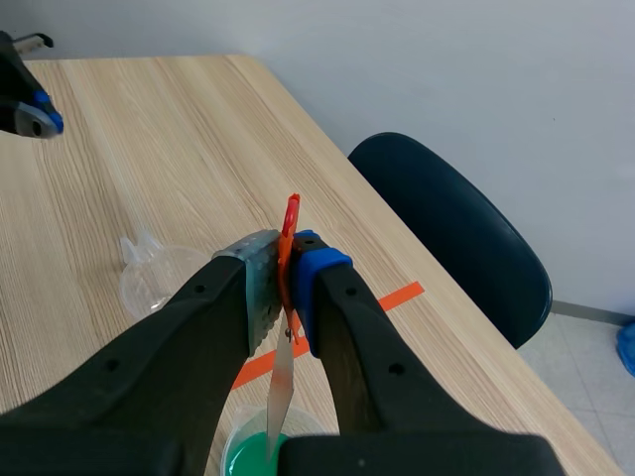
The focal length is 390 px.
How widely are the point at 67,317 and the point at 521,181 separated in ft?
3.680

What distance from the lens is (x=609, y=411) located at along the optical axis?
1409mm

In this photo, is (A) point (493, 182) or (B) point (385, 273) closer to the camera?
(B) point (385, 273)

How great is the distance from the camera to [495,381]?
1.651 feet

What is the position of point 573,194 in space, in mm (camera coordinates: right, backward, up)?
(744, -1141, 122)

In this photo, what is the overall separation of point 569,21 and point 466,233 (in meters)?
0.542

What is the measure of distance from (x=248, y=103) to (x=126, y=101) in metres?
0.214

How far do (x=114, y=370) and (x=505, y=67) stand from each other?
1.001m

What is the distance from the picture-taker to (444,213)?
0.648 meters

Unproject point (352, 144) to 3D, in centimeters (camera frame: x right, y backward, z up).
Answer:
(7.7, -102.9, 24.3)

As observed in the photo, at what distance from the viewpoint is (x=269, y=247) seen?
11.7 cm

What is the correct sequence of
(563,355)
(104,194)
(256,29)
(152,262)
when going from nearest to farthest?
(152,262) → (104,194) → (256,29) → (563,355)

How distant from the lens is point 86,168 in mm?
544

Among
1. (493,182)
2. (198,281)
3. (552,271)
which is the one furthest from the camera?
(552,271)

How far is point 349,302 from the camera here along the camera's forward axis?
8.4cm

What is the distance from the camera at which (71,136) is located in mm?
574

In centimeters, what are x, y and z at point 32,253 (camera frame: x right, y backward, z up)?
(-33.7, -44.4, -2.0)

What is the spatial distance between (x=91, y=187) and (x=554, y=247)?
53.67 inches

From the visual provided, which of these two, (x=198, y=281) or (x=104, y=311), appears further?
(x=104, y=311)

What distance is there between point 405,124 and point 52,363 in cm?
87.0

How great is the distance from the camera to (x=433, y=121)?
972 millimetres

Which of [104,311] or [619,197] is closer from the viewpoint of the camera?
[104,311]

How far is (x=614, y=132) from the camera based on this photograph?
0.981m
